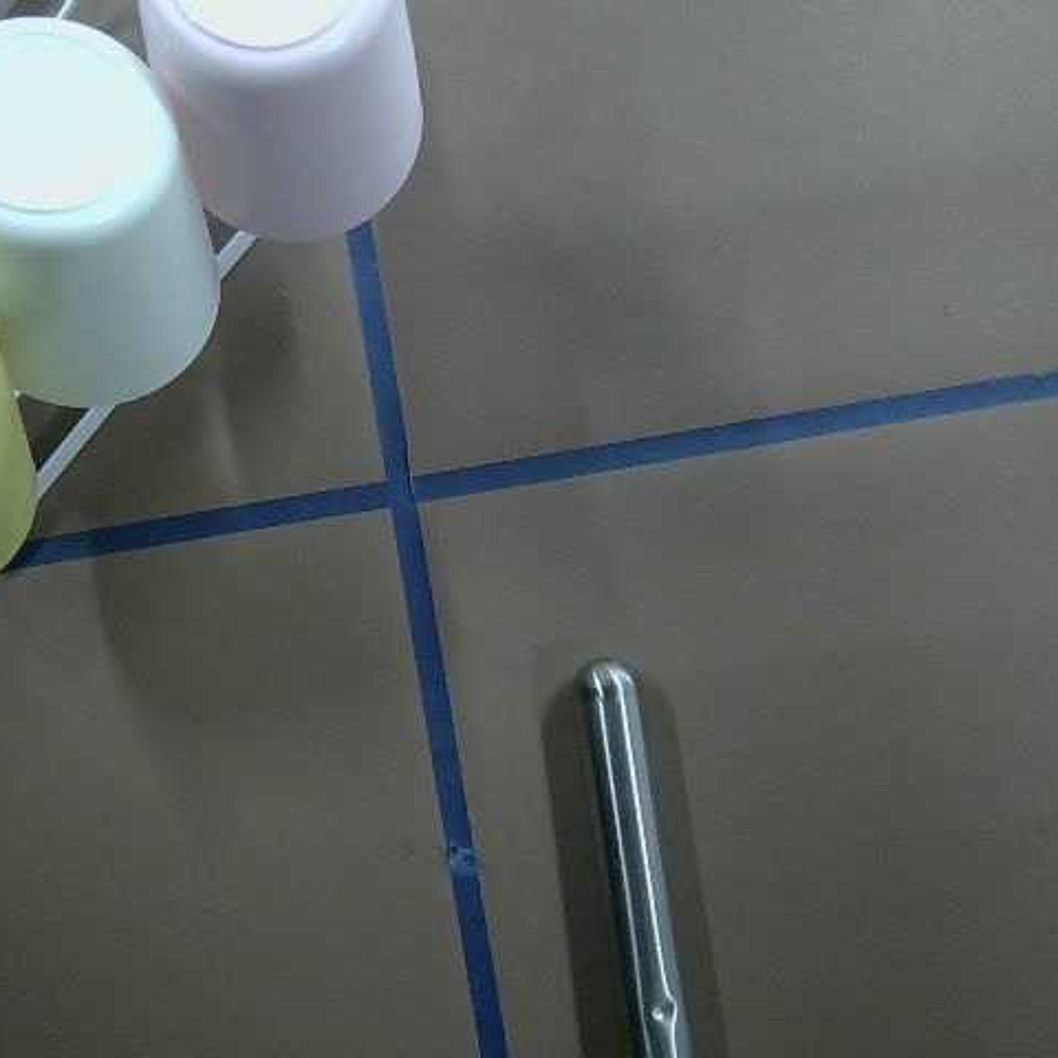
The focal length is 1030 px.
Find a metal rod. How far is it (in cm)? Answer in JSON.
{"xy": [605, 684], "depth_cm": 35.4}
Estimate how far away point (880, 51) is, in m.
0.372
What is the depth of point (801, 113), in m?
0.372
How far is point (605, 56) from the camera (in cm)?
37.4
